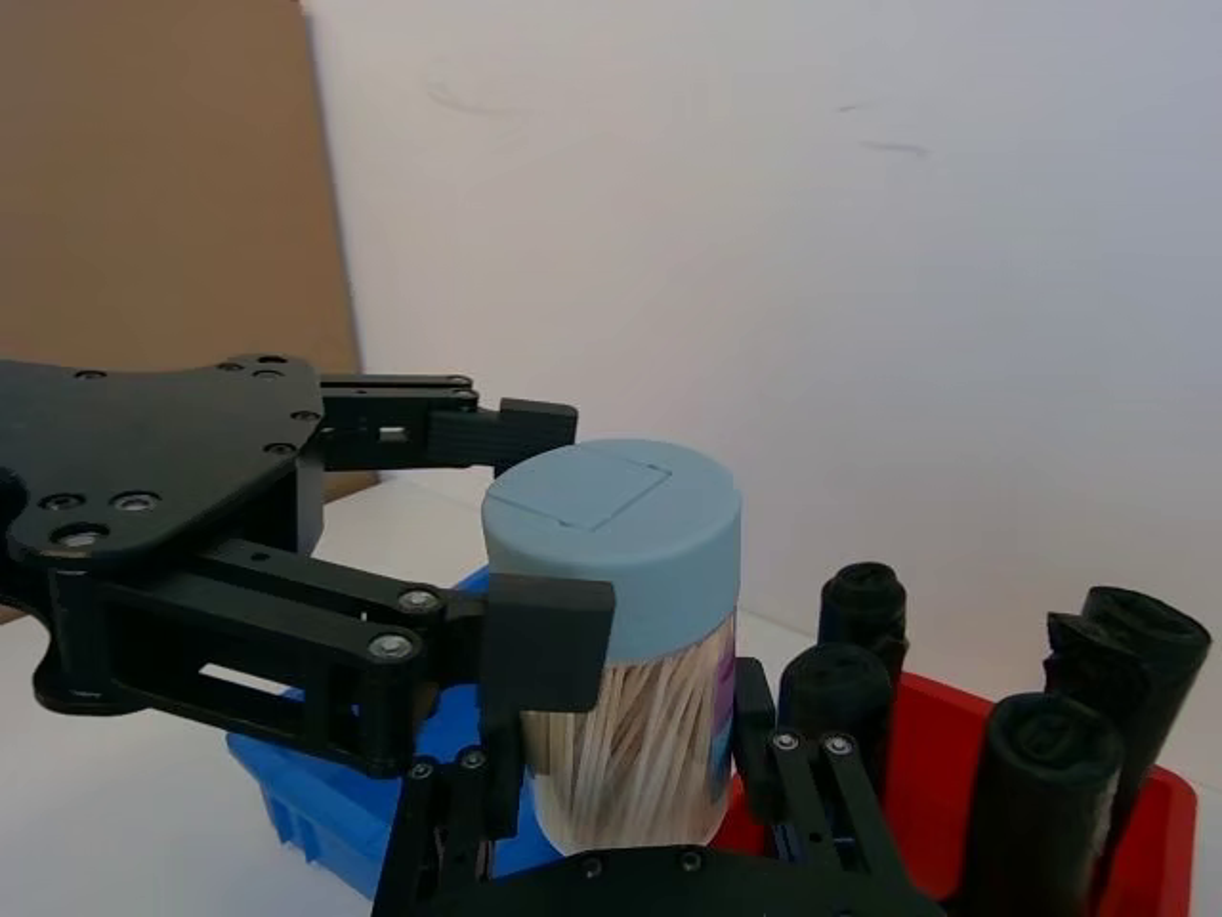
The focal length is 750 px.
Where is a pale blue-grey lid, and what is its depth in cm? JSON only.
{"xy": [638, 514], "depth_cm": 12.7}
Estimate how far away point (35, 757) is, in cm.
49.4
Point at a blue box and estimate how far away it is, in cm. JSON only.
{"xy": [329, 810], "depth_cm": 35.7}
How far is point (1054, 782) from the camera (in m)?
0.234
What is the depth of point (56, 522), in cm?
10.2
